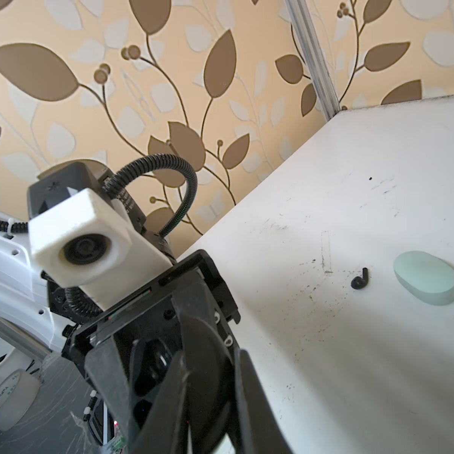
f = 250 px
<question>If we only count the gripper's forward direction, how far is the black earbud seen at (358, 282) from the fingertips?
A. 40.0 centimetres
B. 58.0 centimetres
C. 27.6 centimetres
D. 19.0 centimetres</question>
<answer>D</answer>
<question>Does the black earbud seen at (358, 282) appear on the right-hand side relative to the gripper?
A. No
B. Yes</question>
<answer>B</answer>
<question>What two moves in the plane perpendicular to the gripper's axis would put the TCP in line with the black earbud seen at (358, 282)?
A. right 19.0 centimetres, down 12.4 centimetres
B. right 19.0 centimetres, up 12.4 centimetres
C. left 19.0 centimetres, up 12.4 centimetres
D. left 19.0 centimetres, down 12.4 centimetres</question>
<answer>A</answer>
